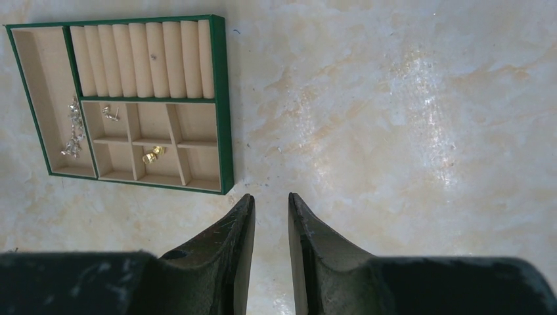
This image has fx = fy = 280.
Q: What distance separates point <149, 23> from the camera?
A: 23.6 centimetres
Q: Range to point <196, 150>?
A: 27.9 centimetres
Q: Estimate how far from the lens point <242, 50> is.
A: 24.4 centimetres
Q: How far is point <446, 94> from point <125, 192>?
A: 34.0 centimetres
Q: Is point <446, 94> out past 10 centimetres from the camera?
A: yes
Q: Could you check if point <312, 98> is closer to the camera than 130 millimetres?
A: no
